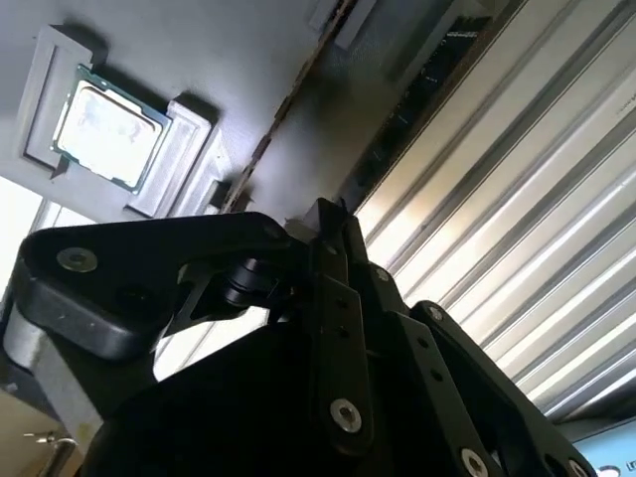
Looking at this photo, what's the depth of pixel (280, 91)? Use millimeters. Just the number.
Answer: 156
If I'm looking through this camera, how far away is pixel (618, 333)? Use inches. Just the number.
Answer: 9.2
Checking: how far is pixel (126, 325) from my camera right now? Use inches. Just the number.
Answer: 2.6
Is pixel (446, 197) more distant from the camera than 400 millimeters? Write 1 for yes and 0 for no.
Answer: 0
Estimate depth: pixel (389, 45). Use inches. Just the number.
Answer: 5.9
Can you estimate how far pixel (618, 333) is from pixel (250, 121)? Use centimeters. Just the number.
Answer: 24.4
